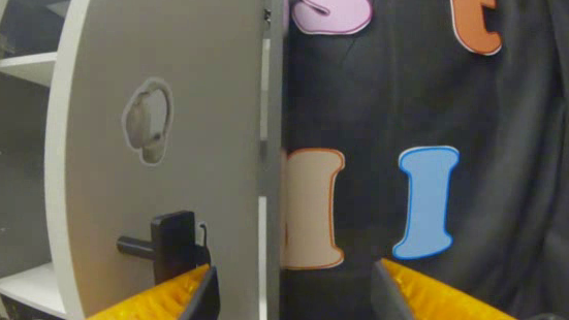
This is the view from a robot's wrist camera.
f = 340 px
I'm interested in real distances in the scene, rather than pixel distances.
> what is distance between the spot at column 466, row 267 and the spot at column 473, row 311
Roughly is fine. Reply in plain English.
Around 0.82 m.
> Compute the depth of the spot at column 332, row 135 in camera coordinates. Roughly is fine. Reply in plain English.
I'd say 0.72 m.
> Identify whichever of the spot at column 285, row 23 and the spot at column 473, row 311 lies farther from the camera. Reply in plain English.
The spot at column 285, row 23, it's more distant.
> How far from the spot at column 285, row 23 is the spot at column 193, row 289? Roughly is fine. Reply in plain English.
Roughly 0.36 m in a straight line.
